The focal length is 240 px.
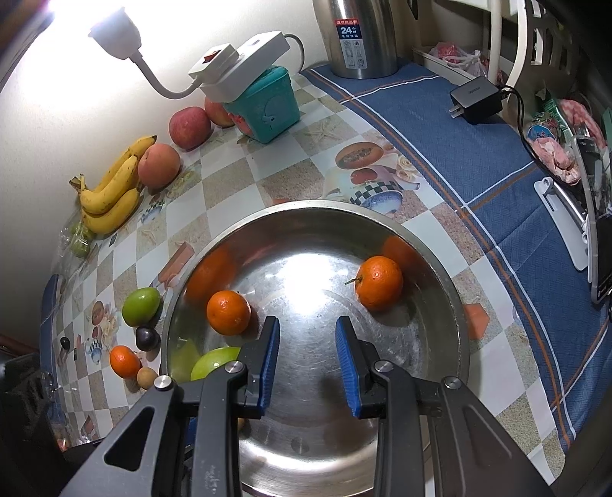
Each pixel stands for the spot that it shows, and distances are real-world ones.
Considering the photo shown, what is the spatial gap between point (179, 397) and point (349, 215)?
6.07 inches

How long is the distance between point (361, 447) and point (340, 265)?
0.485 feet

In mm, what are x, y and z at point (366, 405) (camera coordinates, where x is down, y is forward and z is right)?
(45, 63, 20)

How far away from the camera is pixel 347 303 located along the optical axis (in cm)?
17.7

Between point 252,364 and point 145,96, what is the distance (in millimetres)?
479

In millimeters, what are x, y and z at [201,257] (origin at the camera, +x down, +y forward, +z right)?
(-5, 191, -90)

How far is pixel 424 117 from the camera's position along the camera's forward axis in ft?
0.749

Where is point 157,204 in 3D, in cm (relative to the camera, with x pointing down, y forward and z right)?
(-8.9, 29.8, -22.5)

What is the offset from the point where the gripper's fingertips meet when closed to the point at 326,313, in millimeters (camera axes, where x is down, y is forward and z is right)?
(3, 50, 16)

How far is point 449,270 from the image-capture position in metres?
0.161

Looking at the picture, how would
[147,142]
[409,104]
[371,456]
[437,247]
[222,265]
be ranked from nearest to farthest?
[371,456]
[437,247]
[222,265]
[409,104]
[147,142]

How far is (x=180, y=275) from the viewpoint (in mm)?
234

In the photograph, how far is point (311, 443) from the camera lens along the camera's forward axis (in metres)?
0.142

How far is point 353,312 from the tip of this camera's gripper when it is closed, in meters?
0.057

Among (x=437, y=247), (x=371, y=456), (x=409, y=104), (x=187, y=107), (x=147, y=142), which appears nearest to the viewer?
(x=371, y=456)

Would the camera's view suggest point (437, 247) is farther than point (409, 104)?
No

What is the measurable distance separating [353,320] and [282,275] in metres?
0.071

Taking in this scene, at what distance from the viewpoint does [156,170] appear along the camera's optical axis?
27.5cm

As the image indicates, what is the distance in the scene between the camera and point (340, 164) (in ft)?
0.749

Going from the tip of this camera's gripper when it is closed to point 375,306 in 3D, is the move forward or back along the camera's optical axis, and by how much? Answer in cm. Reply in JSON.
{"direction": "forward", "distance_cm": 2.1}

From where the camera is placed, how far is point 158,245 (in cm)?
26.3

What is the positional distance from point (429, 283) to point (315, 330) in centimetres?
9.2

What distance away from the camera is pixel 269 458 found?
139 mm

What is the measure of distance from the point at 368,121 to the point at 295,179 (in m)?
0.126

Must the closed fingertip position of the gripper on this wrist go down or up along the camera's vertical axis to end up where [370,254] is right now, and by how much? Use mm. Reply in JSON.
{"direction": "up", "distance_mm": 43}

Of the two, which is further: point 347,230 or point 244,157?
point 244,157

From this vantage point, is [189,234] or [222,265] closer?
[222,265]
